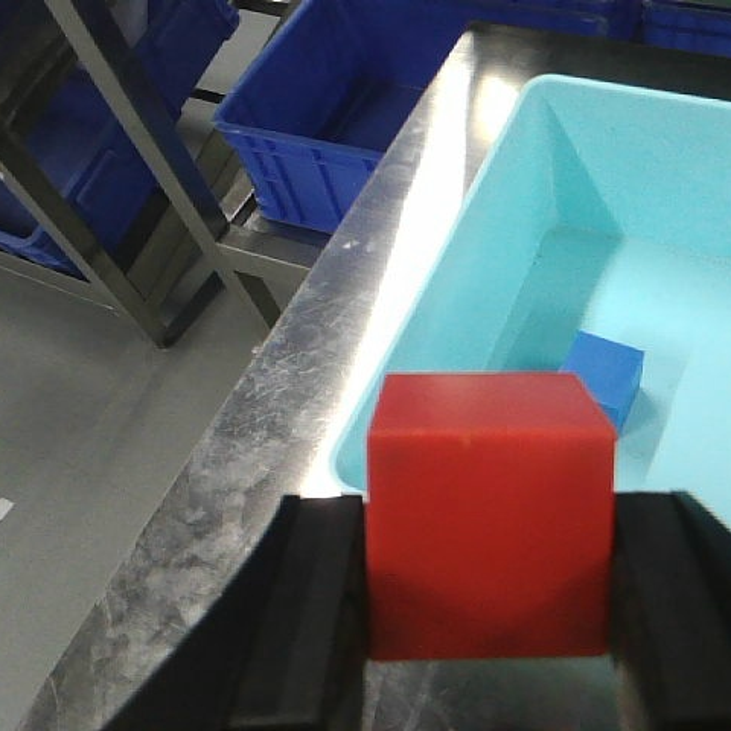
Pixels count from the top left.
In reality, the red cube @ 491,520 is 33 mm wide.
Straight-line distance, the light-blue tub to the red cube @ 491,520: 241 mm.
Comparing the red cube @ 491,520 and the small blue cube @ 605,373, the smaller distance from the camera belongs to the red cube.
